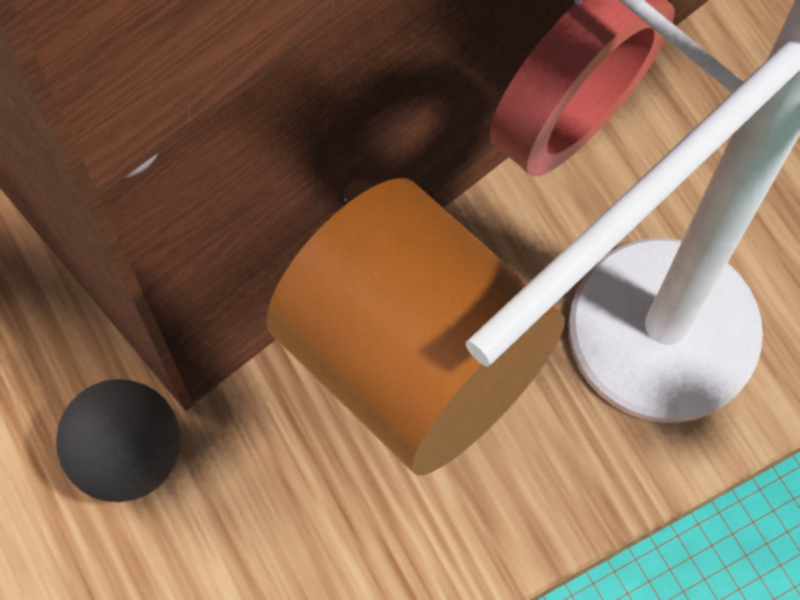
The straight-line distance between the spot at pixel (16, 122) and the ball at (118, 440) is 23cm.
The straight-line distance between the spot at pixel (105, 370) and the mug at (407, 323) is 37cm.
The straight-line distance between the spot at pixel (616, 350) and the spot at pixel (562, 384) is 4cm.
